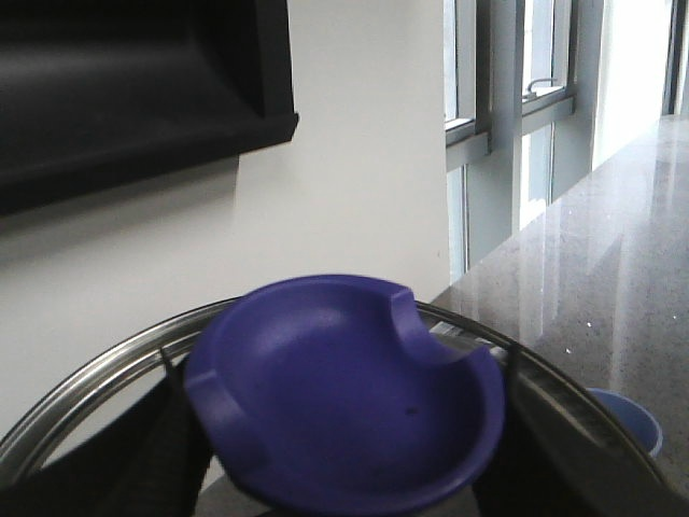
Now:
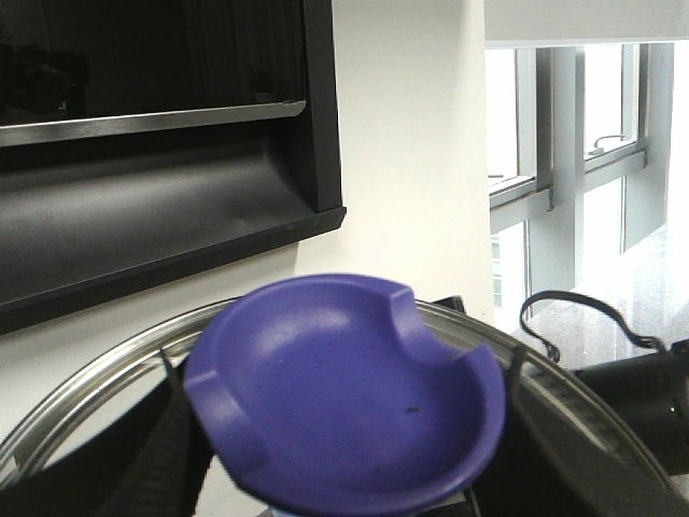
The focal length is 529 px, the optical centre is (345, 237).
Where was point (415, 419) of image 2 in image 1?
moved
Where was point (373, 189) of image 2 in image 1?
[323, 103]
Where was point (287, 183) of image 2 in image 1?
[223, 79]
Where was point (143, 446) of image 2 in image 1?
on the gripper
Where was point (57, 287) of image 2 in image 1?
out of view
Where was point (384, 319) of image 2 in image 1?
moved
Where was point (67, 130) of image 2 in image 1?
out of view
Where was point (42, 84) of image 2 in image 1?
out of view
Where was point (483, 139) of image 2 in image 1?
[440, 57]
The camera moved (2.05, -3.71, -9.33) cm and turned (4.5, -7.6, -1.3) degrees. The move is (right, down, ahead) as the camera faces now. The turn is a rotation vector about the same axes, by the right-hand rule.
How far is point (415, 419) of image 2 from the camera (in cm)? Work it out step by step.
Same point in image 1: it moved, so can't triangulate
Estimated depth ≈ 10.5 cm
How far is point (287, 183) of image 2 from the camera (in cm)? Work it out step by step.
Same point in image 1: (223, 79)
Lens distortion: small
With the camera's turn undone = (223, 79) rotated by (-4.5, 7.6, 1.3) degrees = (300, 124)
Shift in y = 124 - 183 = -59 px
Pixels from centre = 124 - 237 = -113 px
Depth = (focal length × move down - pixels from centre × move ahead) / shift = (529 × (-3.71) - (-113) × (-9.33)) / (-59) = (-1962.59 - 1054.29) / (-59) = -3016.88 / (-59) = 51.1 cm
